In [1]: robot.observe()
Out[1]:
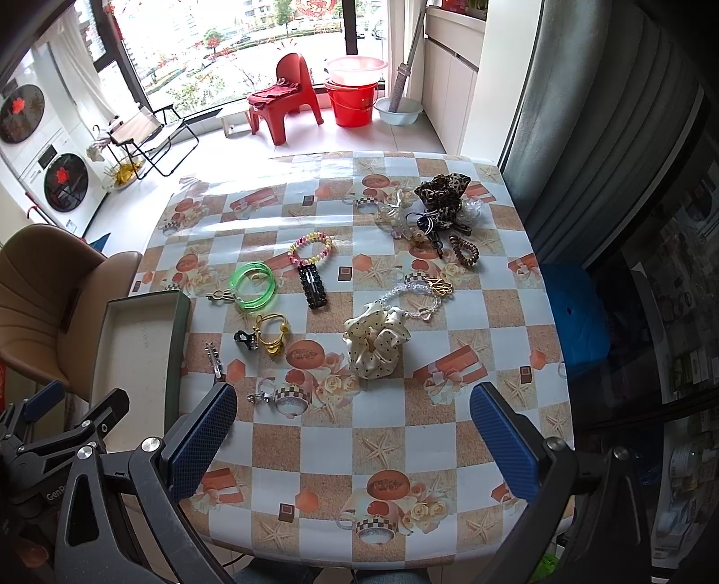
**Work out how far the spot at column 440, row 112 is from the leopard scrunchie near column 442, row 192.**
Just about 1.232 meters.

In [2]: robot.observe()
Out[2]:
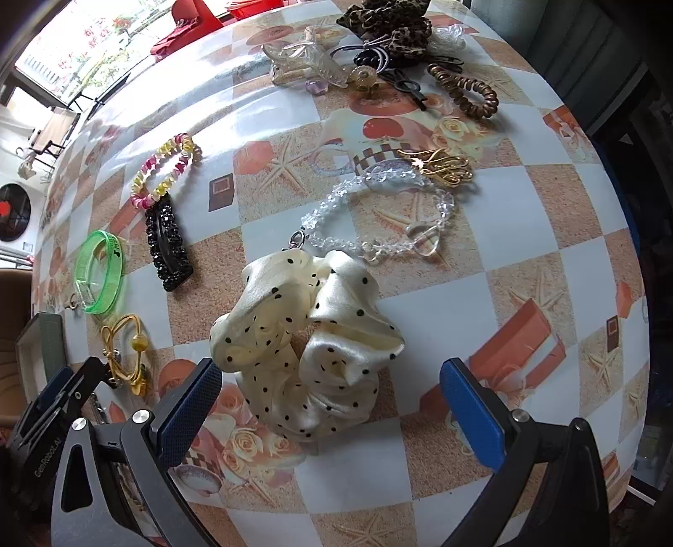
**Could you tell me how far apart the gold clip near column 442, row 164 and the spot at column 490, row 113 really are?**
Estimated: 0.068 meters.

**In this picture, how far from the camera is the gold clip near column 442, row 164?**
Close to 0.135 meters.

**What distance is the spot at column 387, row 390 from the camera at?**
Roughly 0.126 meters from the viewpoint.

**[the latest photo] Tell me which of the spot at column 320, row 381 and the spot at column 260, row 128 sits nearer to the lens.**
The nearer one is the spot at column 320, row 381.

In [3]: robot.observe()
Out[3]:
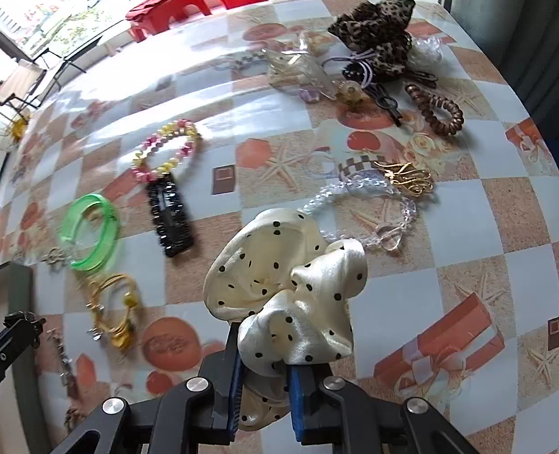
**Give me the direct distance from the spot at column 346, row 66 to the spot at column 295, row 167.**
That's roughly 0.127 meters.

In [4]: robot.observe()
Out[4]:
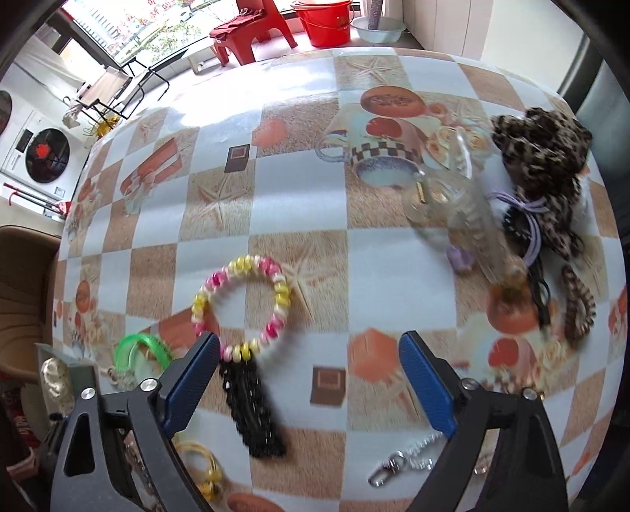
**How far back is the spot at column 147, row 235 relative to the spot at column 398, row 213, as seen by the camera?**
The gap is 0.042 meters.

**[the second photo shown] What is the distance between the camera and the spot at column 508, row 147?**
I'd say 0.132 meters.

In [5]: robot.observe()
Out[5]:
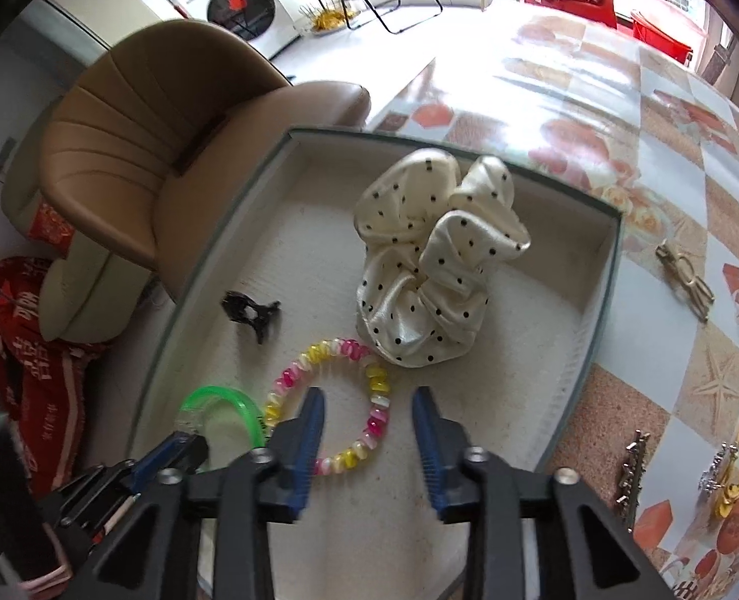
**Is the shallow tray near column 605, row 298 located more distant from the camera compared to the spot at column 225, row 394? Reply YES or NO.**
NO

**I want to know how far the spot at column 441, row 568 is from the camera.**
Its depth is about 0.107 meters.

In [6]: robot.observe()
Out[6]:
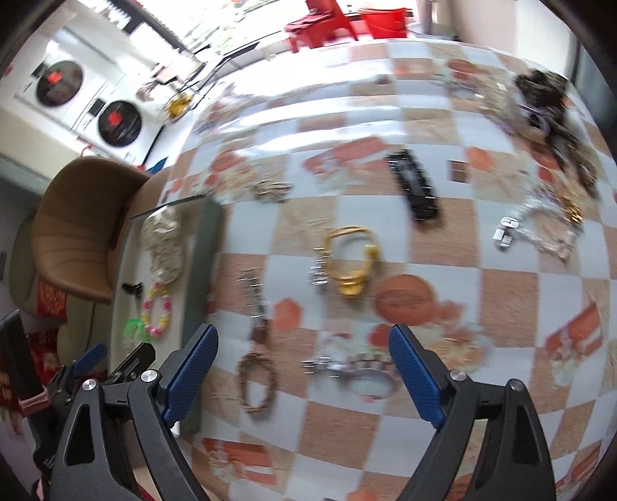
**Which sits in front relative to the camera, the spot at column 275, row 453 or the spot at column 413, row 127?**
The spot at column 275, row 453.

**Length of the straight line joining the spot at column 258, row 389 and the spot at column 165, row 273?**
Around 0.183 meters, point to point.

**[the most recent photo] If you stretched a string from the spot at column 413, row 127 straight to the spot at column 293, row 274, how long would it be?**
I'd say 0.206 meters.

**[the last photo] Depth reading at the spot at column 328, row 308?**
Approximately 0.198 meters.

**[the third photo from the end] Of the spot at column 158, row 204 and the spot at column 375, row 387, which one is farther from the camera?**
The spot at column 158, row 204, it's more distant.

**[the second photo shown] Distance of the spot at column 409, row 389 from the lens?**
About 0.124 meters.

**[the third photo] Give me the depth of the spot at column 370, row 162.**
Somewhere near 0.202 meters.

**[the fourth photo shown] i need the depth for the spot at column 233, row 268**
Depth: 0.154 meters.

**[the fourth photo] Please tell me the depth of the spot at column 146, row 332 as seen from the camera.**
The spot at column 146, row 332 sits about 0.166 meters away.

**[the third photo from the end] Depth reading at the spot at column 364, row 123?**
The spot at column 364, row 123 sits about 0.155 meters away.

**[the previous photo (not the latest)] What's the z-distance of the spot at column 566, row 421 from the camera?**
Approximately 0.090 meters.

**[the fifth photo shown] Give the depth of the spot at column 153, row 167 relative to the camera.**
Approximately 0.556 meters.

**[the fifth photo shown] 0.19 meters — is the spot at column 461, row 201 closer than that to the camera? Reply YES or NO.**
YES

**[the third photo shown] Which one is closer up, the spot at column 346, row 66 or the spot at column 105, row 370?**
The spot at column 105, row 370.

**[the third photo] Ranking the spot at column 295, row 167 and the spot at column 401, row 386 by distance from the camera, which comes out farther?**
The spot at column 295, row 167 is deeper.

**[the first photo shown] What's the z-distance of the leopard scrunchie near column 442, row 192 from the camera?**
The leopard scrunchie near column 442, row 192 sits about 0.426 meters away.

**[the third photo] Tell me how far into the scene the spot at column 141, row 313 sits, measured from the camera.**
I'd estimate 0.190 meters.

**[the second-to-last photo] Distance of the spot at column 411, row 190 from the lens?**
Looks like 0.124 meters.

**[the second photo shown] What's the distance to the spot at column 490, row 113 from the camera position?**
The spot at column 490, row 113 sits about 0.127 meters away.

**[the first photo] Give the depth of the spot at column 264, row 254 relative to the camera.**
The depth is 0.443 meters.

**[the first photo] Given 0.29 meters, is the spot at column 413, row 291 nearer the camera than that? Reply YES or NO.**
NO

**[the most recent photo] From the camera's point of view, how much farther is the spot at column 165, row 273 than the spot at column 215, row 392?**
The spot at column 165, row 273 sits 0.046 meters further back.

